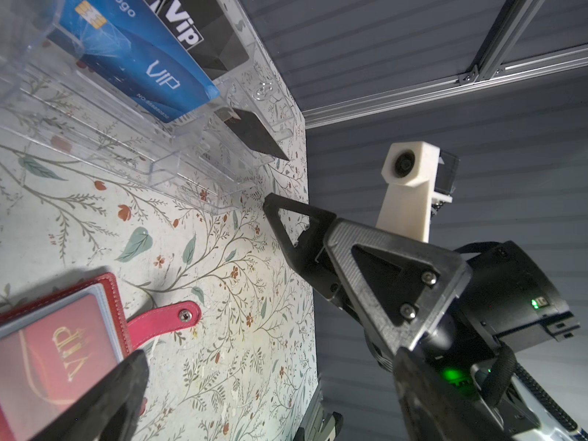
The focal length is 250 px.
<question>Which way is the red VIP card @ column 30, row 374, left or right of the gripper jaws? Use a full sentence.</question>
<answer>To line up with the red VIP card @ column 30, row 374, the gripper must shift left.</answer>
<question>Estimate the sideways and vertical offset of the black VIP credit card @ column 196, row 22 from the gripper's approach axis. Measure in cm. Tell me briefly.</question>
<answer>Go 4.4 centimeters to the left and 12.1 centimeters up.</answer>
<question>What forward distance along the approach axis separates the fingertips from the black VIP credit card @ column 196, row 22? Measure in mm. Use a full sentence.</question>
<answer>Counting only the direction the gripper points, the black VIP credit card @ column 196, row 22 is ahead of the jaw tips by 121 millimeters.</answer>
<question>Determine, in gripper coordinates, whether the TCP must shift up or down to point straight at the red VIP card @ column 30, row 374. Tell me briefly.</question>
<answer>It's down.</answer>
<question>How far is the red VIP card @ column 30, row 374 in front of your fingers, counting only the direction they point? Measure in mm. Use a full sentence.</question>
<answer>Projected onto the approach axis, the distance from the fingertips to the red VIP card @ column 30, row 374 comes to 13 millimeters.</answer>
